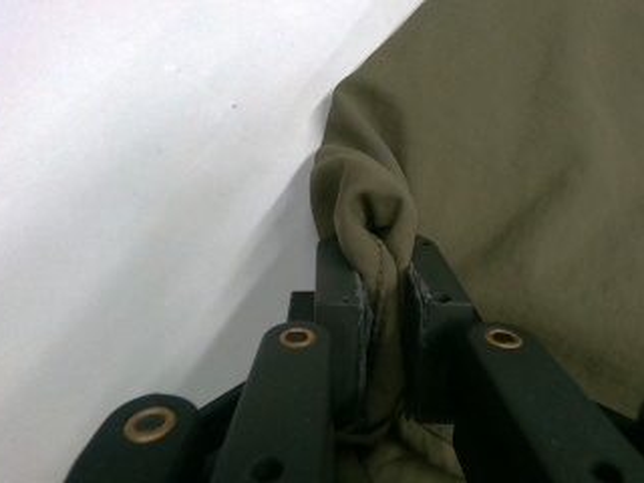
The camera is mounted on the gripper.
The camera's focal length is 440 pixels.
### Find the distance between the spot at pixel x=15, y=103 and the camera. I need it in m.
0.121 metres

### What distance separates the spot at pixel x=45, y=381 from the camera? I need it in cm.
9.7 centimetres

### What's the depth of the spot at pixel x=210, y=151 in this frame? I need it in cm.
12.3 centimetres

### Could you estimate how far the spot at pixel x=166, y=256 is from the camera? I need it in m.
0.111 metres

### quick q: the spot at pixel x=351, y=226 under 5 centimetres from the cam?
no

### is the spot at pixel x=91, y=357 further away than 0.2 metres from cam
no

